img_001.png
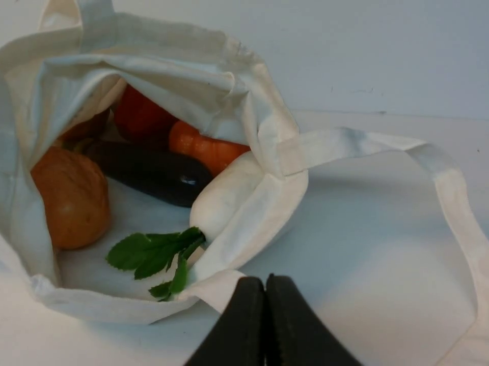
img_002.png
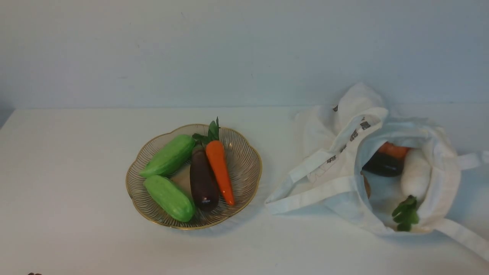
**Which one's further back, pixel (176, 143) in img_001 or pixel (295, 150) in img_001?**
pixel (176, 143) in img_001

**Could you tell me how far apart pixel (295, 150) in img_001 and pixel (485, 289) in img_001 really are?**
Around 15.5 cm.

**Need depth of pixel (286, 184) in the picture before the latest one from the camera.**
Estimated at 28.8 cm.

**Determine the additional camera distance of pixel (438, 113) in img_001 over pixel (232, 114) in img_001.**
Close to 20.0 cm.

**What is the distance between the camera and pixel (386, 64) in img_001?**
It's roughly 49.6 cm from the lens.

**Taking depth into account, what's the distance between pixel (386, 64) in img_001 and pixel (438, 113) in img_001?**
Around 9.1 cm, point to point.

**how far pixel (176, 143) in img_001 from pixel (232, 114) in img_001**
Close to 6.7 cm.

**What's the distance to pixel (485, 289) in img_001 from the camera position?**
Roughly 30.1 cm.

